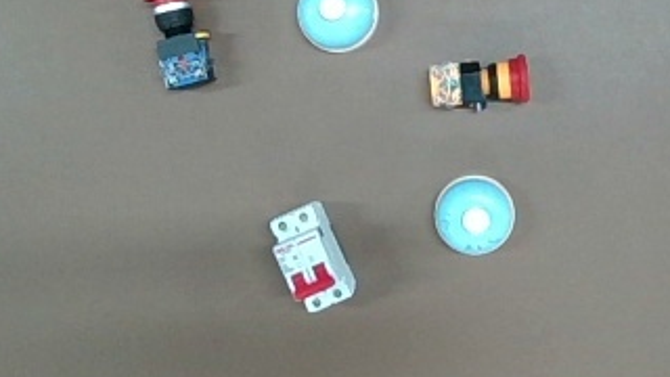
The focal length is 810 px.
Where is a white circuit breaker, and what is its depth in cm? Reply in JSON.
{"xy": [308, 254], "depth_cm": 59.6}
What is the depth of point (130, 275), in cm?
66.1
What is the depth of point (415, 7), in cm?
65.5
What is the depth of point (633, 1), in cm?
65.4
